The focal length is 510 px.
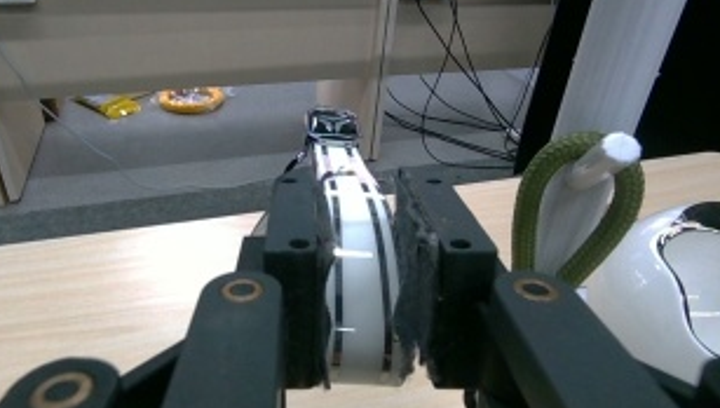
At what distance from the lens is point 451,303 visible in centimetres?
8.0

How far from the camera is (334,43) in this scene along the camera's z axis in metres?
1.572

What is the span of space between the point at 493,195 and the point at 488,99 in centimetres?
157.1

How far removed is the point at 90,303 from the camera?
1.090 feet

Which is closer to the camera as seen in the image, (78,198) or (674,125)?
(674,125)

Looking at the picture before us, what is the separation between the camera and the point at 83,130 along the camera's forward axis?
1863mm

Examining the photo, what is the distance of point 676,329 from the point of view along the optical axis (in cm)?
24.2

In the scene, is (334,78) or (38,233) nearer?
(38,233)

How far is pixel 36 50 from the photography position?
124.1cm

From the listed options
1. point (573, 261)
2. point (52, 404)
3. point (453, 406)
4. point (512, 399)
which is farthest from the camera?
point (453, 406)

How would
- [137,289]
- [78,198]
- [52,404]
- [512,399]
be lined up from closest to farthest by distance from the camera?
1. [52,404]
2. [512,399]
3. [137,289]
4. [78,198]

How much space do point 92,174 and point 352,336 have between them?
176.7 centimetres

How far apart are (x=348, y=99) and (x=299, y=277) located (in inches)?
73.92

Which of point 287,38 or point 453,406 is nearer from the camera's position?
point 453,406

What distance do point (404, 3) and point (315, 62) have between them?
339mm

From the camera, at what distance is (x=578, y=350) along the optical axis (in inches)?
2.43

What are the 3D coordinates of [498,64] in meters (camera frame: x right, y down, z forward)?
(0.512, -0.523, 1.921)

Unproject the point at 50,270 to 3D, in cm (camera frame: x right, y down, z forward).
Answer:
(-22.4, 4.9, 35.2)

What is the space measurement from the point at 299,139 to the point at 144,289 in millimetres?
1667

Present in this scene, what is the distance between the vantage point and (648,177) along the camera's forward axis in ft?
1.915

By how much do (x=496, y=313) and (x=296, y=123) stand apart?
6.839 feet

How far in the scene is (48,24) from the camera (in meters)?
1.215

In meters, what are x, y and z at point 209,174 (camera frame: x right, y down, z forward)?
(-0.512, -0.100, 1.695)
